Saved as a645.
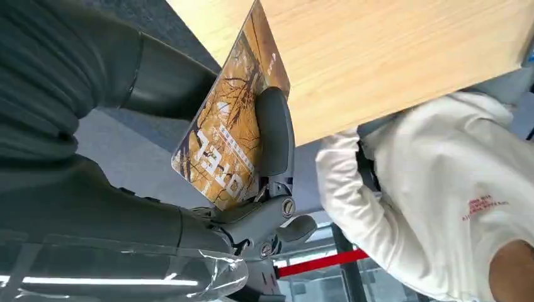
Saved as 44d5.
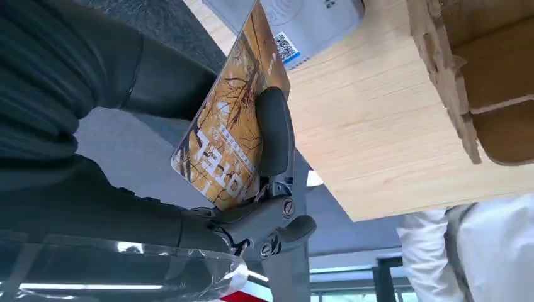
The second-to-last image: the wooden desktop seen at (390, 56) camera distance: 40.2 cm.
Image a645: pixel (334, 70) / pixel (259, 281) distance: 93.1 cm.
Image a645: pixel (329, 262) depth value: 139.7 cm.
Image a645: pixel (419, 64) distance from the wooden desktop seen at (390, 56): 5.9 cm.
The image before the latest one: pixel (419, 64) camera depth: 42.3 cm.
